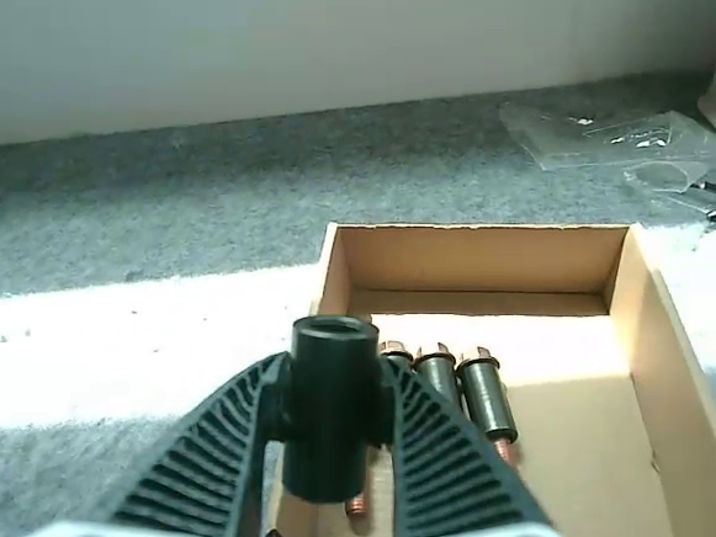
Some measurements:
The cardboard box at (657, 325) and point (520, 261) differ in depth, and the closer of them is the cardboard box at (657, 325).
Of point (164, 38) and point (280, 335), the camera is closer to point (280, 335).
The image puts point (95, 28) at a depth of 0.407 m.
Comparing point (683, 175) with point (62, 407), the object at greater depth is point (683, 175).
